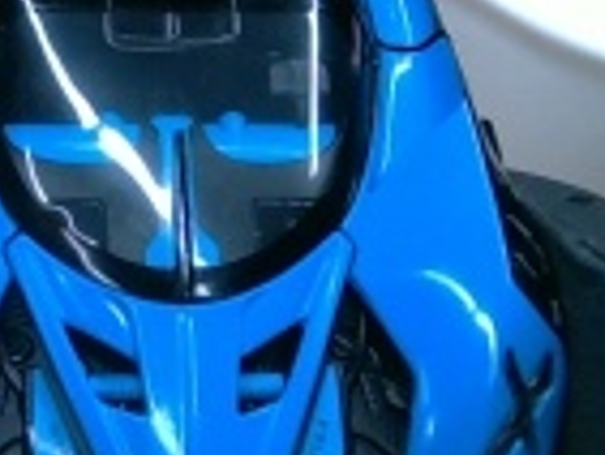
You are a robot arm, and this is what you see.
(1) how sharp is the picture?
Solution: it's pretty soft and blurry, with low detail and some bright glare on the shiny surfaces.
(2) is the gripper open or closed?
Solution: there's no way to tell, since its fingers can't be clearly made out in the photo.
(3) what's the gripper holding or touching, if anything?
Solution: can't tell, no clear gripper in view
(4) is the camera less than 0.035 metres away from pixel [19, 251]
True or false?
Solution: False
